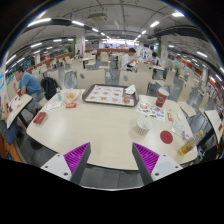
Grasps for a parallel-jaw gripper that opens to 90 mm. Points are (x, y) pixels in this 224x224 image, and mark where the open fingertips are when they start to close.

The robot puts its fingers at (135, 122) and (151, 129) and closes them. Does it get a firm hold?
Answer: Yes

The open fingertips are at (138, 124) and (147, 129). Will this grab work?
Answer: No

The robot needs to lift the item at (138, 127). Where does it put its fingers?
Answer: [[135, 123], [150, 130]]

